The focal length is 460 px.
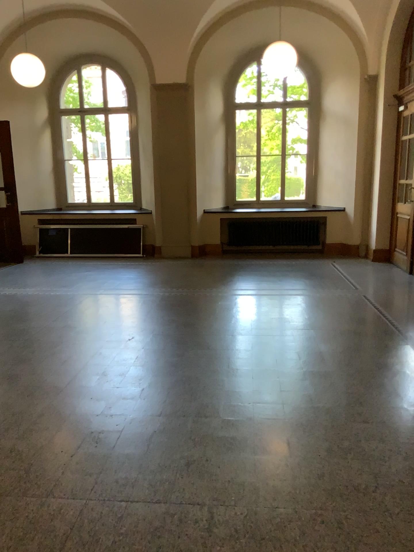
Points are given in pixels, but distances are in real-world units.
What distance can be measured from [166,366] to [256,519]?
5.97 feet

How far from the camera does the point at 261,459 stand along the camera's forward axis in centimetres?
247

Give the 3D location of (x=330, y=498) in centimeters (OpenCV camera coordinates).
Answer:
(58, 107, 215)

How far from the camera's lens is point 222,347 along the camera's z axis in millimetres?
4156

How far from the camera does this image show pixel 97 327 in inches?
187

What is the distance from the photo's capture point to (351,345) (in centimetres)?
410

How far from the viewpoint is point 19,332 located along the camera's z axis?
463 cm

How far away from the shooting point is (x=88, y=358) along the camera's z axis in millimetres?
3926

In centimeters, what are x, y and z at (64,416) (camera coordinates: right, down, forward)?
(-91, 95, 296)

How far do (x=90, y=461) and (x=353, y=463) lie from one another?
4.60 ft

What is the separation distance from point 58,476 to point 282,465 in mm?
1165

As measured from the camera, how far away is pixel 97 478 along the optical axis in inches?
91.8

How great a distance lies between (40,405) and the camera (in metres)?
3.11

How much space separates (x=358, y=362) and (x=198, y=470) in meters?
1.86

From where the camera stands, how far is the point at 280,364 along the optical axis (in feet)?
12.2

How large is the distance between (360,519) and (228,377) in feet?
5.25

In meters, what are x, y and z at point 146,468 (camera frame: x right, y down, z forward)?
(-0.31, 1.05, 2.42)
